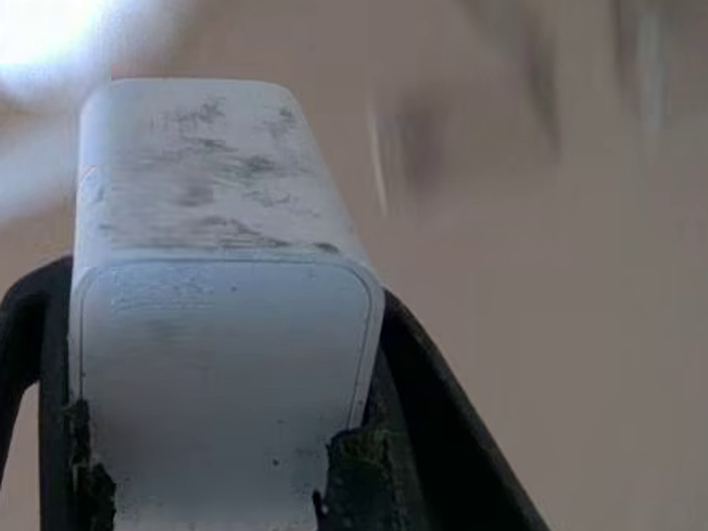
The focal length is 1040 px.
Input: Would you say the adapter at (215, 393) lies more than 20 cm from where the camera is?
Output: no
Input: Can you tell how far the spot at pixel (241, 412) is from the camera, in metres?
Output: ~0.103 m
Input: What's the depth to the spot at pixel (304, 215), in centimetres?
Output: ~10.6 cm
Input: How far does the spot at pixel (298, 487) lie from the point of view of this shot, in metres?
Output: ~0.109 m
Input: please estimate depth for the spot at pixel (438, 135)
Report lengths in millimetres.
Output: ~510 mm
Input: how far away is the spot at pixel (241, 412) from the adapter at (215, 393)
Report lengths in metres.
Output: ~0.003 m
